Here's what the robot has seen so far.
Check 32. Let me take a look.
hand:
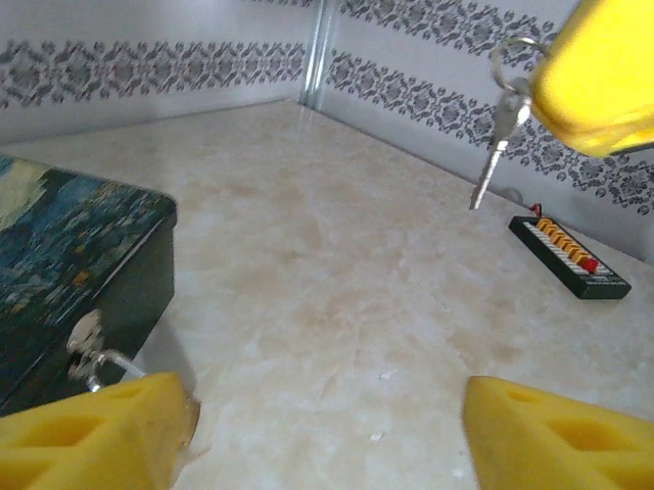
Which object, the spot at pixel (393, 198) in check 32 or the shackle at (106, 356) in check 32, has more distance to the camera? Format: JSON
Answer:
{"result": "spot at pixel (393, 198) in check 32"}
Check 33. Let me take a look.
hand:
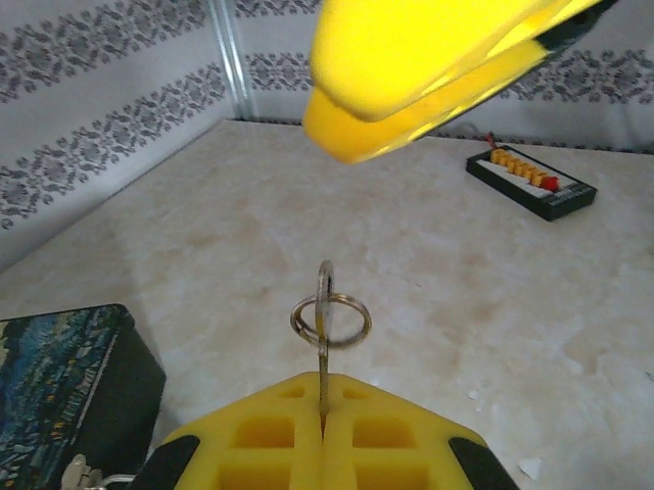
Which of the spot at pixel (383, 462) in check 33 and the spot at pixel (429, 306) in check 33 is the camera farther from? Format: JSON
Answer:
{"result": "spot at pixel (429, 306) in check 33"}
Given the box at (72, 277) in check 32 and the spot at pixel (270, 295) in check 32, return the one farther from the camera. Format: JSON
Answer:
{"result": "spot at pixel (270, 295) in check 32"}
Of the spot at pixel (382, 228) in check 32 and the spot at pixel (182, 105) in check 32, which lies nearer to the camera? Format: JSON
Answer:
{"result": "spot at pixel (382, 228) in check 32"}
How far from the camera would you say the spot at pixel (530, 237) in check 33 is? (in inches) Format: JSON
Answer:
{"result_in": 16.7}
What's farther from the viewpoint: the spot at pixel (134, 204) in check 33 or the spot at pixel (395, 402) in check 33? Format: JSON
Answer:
{"result": "spot at pixel (134, 204) in check 33"}
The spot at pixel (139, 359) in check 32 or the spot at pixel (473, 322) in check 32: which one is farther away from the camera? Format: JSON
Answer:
{"result": "spot at pixel (473, 322) in check 32"}
